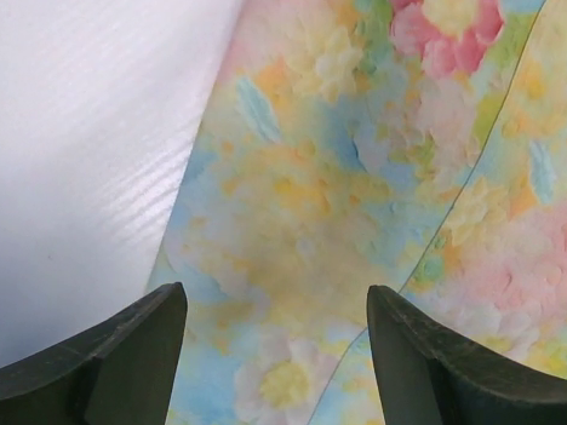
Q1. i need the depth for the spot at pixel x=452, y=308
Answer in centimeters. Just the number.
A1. 20.3

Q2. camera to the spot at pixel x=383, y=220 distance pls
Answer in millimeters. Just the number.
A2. 196

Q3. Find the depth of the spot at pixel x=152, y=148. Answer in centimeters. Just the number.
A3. 19.6

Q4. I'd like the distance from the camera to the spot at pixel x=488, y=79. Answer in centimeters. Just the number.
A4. 17.9

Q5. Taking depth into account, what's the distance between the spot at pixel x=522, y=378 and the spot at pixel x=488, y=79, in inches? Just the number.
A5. 5.4

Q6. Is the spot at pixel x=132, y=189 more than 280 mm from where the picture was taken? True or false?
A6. False

